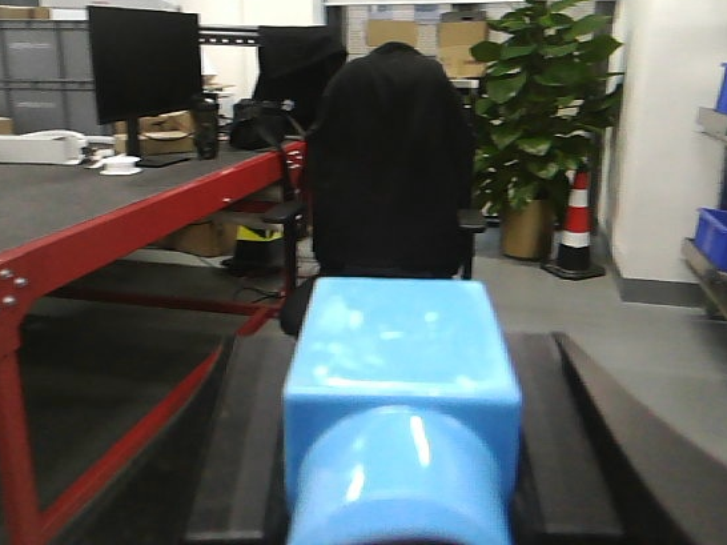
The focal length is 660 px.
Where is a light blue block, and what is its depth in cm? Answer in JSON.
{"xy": [401, 401], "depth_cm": 8.0}
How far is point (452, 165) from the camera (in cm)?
208.4
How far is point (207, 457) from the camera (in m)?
0.083
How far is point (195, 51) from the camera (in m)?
2.193
